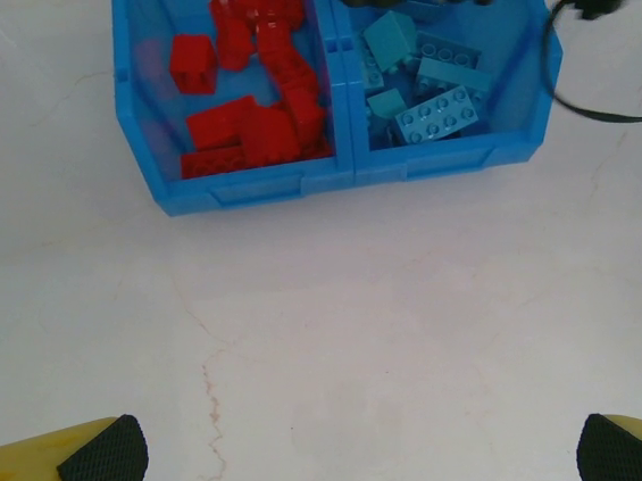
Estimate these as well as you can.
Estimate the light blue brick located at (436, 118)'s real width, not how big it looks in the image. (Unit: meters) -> ~0.030 meters
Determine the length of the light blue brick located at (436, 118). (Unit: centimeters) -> ~6.6 centimeters
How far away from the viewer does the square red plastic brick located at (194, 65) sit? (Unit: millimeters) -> ~388 millimeters
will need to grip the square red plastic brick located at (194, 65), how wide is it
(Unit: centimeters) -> ~4.2 centimeters
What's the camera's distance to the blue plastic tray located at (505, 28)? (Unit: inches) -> ~14.0 inches
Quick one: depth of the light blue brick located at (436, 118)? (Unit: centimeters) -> ~35.9 centimeters
